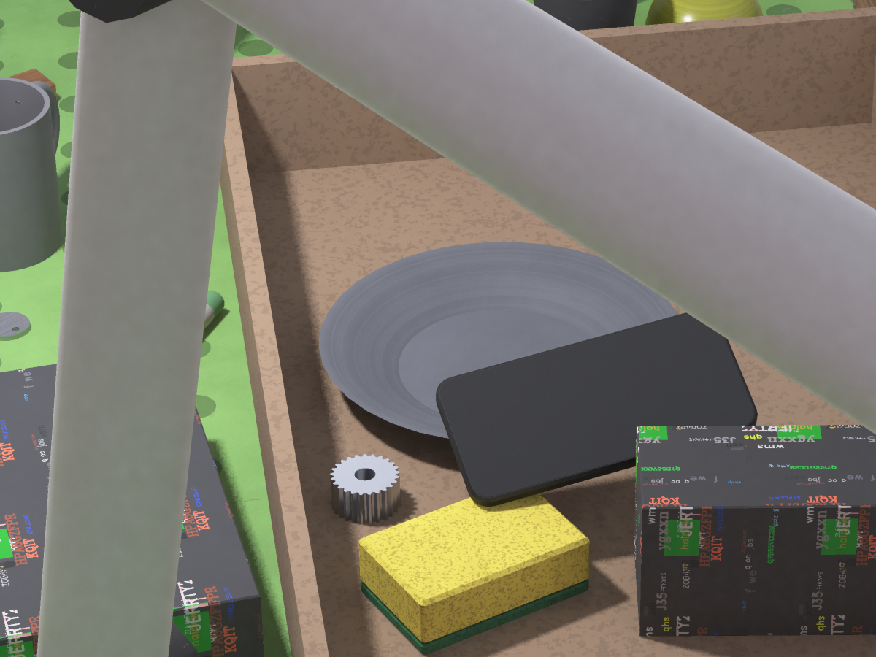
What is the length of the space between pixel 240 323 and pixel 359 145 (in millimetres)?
176

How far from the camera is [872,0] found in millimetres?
3710

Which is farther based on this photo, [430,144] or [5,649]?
[5,649]

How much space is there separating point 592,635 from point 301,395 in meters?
0.25

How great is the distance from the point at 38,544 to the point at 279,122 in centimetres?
44.5

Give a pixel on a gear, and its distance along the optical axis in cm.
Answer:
(365, 489), 159.1 cm

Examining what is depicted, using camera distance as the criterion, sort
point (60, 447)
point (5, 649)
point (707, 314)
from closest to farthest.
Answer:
point (707, 314) → point (60, 447) → point (5, 649)

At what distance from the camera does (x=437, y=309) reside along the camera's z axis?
1748 millimetres

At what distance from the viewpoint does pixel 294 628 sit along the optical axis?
1.47 metres

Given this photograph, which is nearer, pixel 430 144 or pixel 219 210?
pixel 430 144

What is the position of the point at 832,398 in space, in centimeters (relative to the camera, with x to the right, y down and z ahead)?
(10.6, 1.9, 86.9)

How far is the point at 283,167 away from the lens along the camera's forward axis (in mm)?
1887

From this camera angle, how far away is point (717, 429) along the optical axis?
152.8 cm

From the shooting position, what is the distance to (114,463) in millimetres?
1155

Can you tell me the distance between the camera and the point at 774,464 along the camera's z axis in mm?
1503

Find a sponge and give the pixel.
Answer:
(472, 568)

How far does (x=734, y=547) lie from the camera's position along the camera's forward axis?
148.9cm

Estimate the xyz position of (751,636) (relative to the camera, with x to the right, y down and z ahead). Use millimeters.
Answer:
(148, 145, 1518)

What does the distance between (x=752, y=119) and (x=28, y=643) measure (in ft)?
2.15
